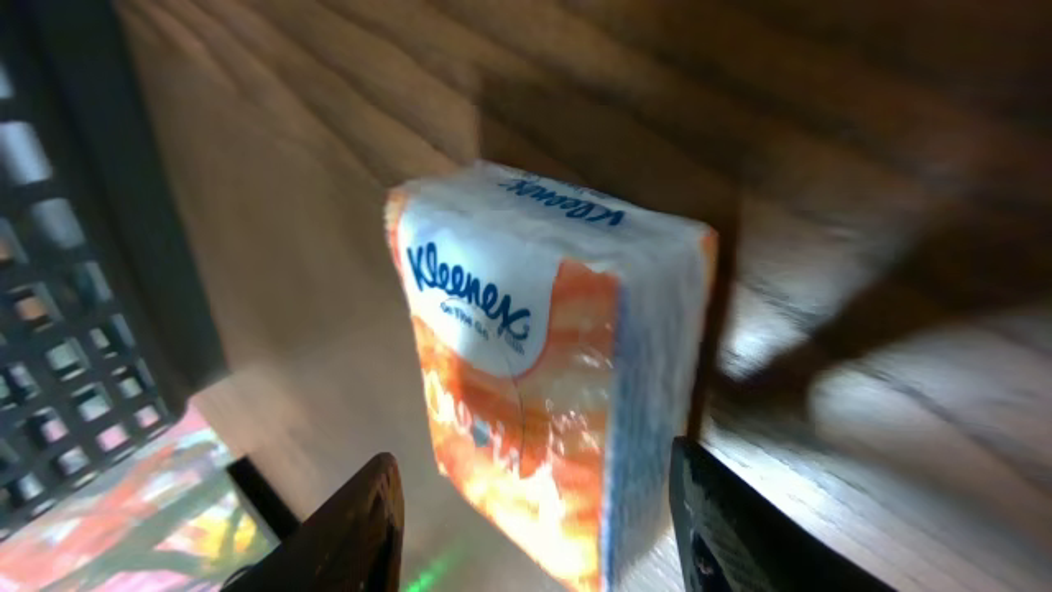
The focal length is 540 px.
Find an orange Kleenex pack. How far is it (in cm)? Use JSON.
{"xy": [556, 278], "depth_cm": 7.1}
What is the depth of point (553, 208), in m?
0.086
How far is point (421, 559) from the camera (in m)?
0.252
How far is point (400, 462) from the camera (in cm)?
21.8
